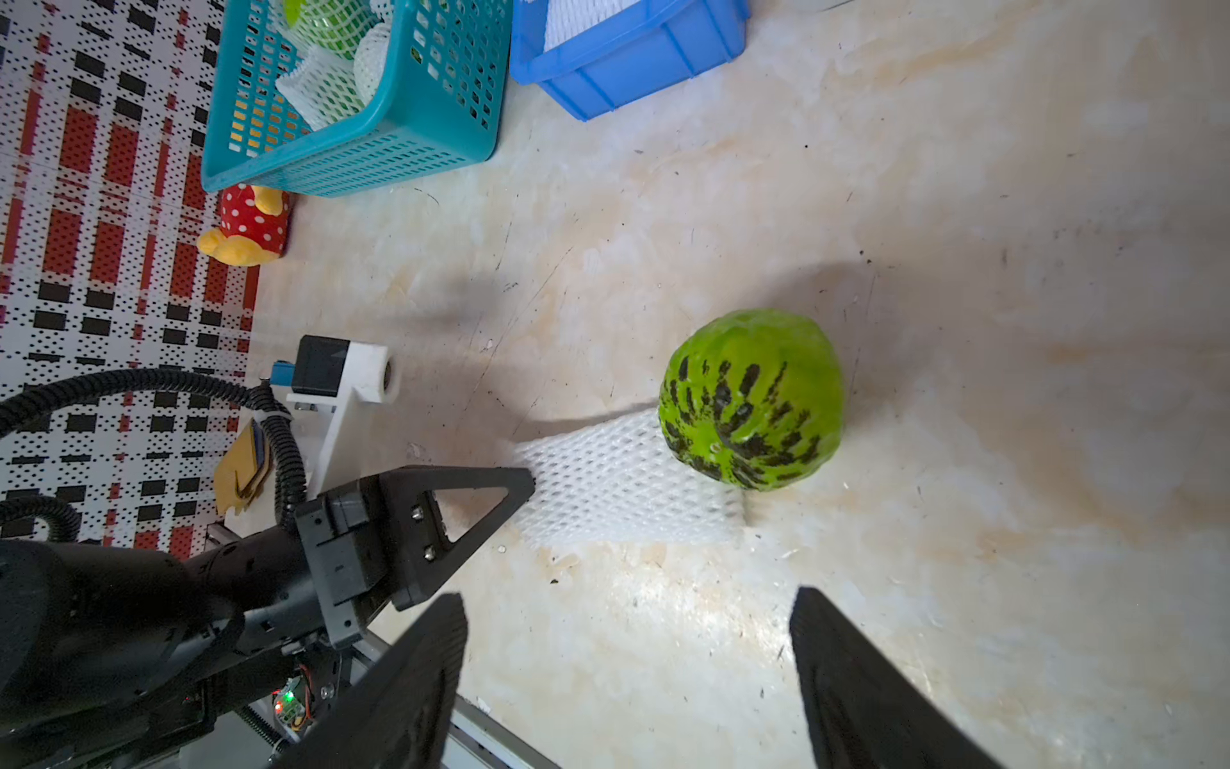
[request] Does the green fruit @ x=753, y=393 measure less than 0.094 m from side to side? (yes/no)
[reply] yes
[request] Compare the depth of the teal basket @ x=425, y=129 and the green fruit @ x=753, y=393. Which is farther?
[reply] It would be the teal basket.
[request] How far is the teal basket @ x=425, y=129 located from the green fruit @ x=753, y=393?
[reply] Estimated: 28.0 cm.
